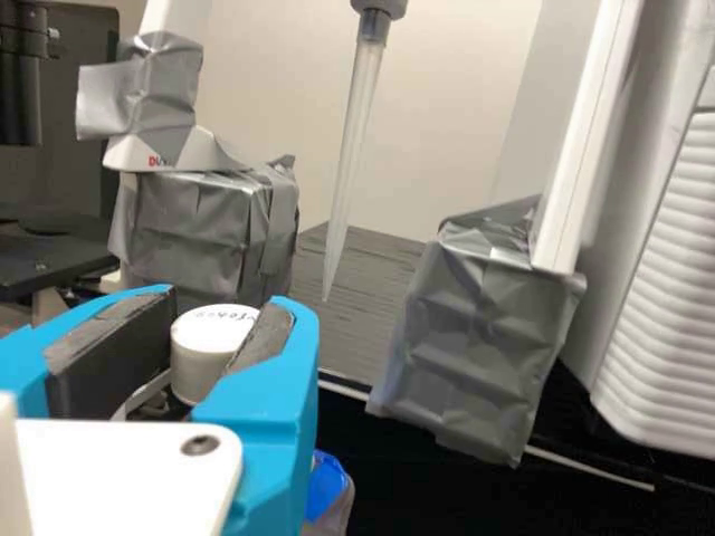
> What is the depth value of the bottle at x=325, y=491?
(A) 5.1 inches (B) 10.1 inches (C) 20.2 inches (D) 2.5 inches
(B) 10.1 inches
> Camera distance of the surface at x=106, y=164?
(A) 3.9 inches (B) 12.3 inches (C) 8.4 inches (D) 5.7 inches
(B) 12.3 inches
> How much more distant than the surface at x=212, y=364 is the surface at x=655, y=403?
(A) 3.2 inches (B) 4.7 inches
(B) 4.7 inches
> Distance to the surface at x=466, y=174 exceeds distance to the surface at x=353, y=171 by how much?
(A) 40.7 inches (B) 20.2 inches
(B) 20.2 inches
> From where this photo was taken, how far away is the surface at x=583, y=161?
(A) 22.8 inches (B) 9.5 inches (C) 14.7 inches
(B) 9.5 inches
